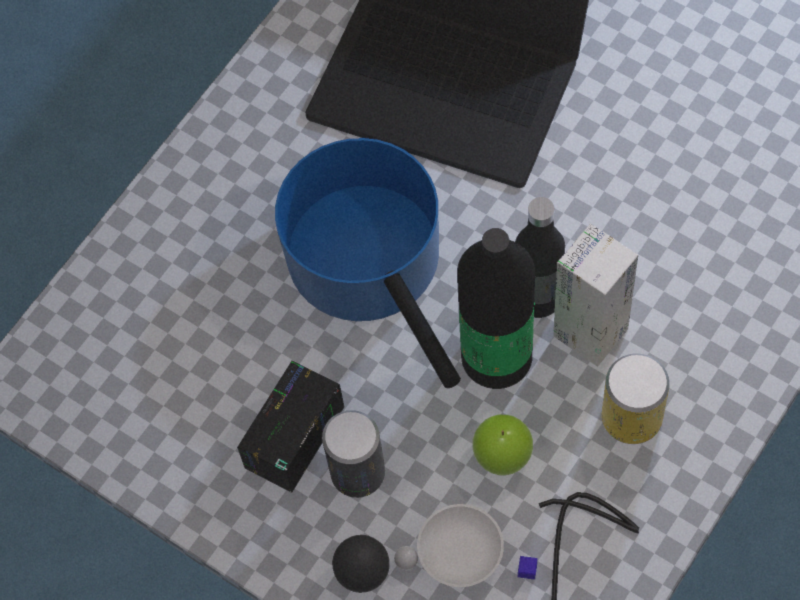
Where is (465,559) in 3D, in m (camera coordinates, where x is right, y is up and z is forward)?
(0.077, -0.304, 2.236)

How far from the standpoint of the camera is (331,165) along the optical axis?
7.873ft

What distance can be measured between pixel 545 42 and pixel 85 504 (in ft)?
3.377

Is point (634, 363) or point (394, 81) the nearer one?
point (634, 363)

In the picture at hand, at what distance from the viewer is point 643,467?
2.278m

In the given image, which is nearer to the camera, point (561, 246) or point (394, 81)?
point (561, 246)

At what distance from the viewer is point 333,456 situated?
217.6cm

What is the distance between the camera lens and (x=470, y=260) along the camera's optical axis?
83.28 inches

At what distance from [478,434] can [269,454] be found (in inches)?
9.71

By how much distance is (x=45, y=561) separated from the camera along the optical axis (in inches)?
114.08

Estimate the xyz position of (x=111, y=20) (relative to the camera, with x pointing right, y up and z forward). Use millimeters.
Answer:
(-502, 486, 3319)

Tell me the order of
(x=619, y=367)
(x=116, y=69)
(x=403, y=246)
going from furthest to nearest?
1. (x=116, y=69)
2. (x=403, y=246)
3. (x=619, y=367)

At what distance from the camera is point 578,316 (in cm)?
225.4

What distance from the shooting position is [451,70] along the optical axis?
2.517m

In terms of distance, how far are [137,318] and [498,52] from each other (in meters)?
0.593

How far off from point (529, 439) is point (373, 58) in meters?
0.592

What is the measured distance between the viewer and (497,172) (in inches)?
96.38
